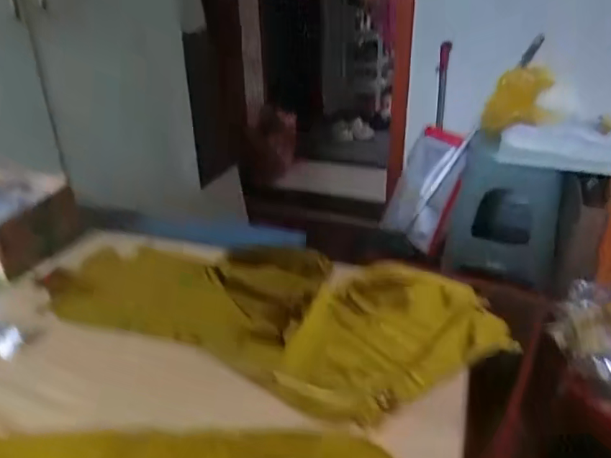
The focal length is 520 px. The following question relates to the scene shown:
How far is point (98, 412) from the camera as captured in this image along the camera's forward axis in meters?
0.393

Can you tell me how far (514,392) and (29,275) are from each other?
0.709 metres

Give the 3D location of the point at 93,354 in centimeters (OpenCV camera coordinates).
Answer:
(-18.2, 10.8, 44.3)

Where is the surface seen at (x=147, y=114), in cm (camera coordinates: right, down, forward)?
(-17.3, -12.5, 56.9)

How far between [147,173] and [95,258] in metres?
0.157

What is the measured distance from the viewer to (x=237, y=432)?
36.5 cm

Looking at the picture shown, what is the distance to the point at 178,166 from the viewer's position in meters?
0.642

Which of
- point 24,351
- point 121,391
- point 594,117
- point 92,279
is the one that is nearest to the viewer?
point 121,391

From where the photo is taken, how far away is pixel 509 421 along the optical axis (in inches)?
31.92

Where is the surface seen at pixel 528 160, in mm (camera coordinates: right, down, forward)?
(756, -230, 1754)

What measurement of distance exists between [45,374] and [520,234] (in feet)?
6.394

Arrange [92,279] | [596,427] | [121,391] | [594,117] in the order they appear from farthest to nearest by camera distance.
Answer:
[594,117] → [596,427] → [92,279] → [121,391]

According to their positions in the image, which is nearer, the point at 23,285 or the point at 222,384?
the point at 222,384

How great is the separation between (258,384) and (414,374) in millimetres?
125

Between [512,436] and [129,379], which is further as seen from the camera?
[512,436]

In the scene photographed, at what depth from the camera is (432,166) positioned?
7.019ft

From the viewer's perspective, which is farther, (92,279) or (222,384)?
(92,279)

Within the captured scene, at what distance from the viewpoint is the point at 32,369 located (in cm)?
43.6

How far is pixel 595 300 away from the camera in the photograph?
33.21 inches

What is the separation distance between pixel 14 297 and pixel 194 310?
182 mm

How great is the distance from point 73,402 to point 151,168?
0.330m

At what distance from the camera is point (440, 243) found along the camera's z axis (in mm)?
2055

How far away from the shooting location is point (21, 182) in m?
0.642
